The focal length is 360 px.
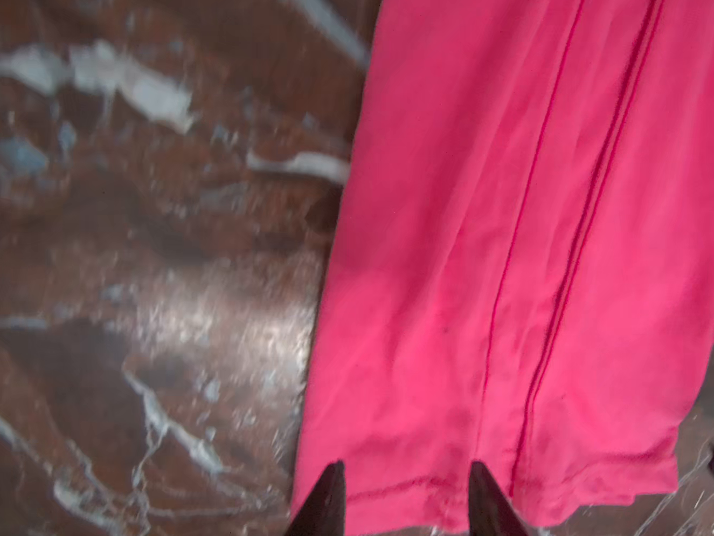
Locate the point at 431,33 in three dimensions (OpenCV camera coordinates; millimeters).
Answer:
(26, -75, 124)

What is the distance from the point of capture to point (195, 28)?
118mm

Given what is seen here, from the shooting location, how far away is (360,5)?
0.122m

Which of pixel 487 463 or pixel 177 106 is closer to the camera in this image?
pixel 177 106

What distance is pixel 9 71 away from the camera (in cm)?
11.6

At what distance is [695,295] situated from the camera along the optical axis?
0.162 m

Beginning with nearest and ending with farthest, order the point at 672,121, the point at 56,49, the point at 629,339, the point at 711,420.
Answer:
the point at 56,49, the point at 672,121, the point at 629,339, the point at 711,420

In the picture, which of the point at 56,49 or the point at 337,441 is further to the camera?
the point at 337,441

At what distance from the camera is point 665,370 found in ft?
0.562

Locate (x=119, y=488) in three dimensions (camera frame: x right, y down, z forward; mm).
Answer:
(-93, 82, 156)

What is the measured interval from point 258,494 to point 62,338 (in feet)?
0.315

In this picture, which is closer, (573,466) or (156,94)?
(156,94)

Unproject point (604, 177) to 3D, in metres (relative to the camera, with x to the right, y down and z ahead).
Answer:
(0.105, -0.036, 0.140)

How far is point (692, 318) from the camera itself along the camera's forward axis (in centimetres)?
16.5

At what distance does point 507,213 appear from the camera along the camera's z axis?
0.456ft

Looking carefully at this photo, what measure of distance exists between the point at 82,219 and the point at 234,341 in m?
0.060

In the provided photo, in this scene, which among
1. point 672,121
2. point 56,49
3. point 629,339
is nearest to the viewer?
point 56,49

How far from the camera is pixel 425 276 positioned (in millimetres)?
140

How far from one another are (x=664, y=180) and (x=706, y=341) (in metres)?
0.091

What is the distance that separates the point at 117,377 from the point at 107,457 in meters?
0.033

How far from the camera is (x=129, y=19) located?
0.116 meters

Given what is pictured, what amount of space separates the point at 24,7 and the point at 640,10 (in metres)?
0.198

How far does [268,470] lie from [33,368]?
9.1 centimetres
